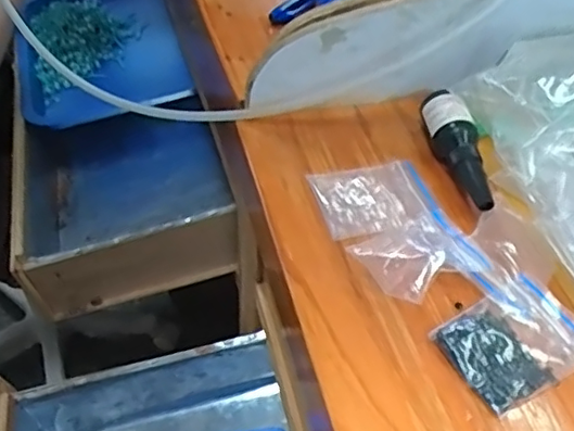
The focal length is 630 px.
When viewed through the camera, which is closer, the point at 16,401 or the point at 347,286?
the point at 347,286

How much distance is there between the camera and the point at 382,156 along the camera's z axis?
15.67 inches

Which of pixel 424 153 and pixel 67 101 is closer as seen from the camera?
pixel 424 153

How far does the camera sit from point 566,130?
14.21 inches

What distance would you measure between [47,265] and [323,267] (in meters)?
0.338

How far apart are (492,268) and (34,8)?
73.3cm

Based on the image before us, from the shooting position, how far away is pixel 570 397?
0.295 metres

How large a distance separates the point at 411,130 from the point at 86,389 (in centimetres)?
31.9

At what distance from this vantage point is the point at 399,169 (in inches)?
15.11

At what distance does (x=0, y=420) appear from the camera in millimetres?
463

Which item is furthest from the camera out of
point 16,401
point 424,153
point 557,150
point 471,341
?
point 16,401

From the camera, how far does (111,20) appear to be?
2.711 feet

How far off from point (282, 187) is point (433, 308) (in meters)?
0.109

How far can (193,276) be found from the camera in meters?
0.644

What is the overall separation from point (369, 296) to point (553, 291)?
95 mm

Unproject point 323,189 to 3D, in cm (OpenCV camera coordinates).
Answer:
(2.1, -1.5, 36.7)

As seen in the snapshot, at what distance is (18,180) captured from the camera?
1.993 ft

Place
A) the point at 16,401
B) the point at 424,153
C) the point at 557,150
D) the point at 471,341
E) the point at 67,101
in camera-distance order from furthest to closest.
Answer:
1. the point at 67,101
2. the point at 16,401
3. the point at 424,153
4. the point at 557,150
5. the point at 471,341

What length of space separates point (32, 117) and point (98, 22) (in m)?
0.183

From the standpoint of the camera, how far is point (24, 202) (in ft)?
1.975

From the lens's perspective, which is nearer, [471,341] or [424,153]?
[471,341]

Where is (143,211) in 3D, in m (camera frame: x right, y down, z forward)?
(-0.172, -0.005, 0.747)

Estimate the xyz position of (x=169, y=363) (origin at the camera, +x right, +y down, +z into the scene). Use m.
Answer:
(-0.093, 0.117, 0.498)
